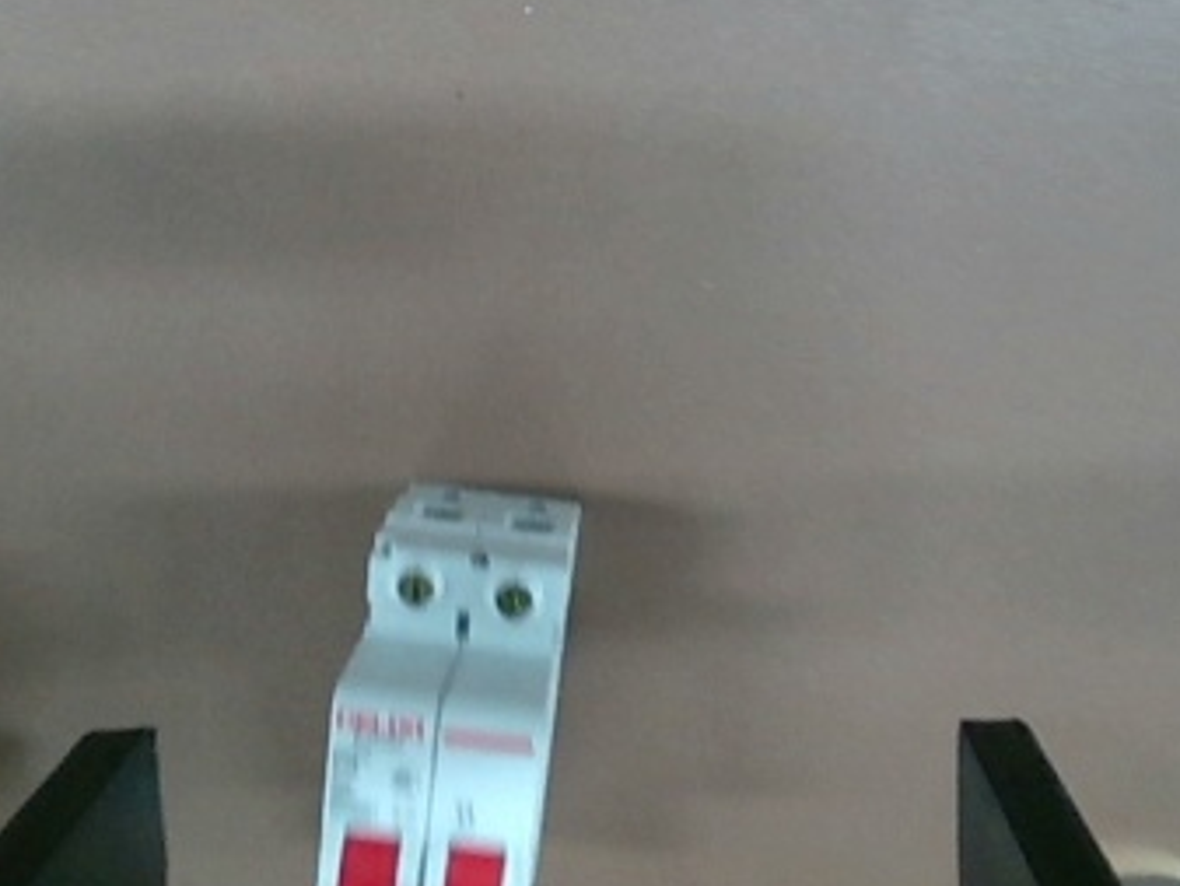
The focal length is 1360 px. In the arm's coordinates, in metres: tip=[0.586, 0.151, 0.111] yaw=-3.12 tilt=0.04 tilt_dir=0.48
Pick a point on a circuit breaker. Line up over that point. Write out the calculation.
Circuit breaker: at (442, 716)
Going straight down, the gripper lands at: (610, 466)
Gap right in the picture ≈ -0.026 m
Gap up in the picture ≈ -0.024 m
Picture right, in the arm's axes = (cos(yaw), sin(yaw)) = (cos(-3.12), sin(-3.12)) = (-1.000, -0.022)
Picture up, in the arm's axes = (-sin(yaw), cos(yaw)) = (0.022, -1.000)
Move = gap right × picture right + gap up × picture up = -0.026 × (-1.000, -0.022) + (-0.024) × (0.022, -1.000) = (0.025, 0.025) m
New position = tip + move = (0.586, 0.151) + (0.025, 0.025) = (0.611, 0.176) m
Length of the move = √(0.025² + 0.025²) = 0.035 m
Lined up before moving (within 0.02 m)? 0.035 ≥ 0.02, so no
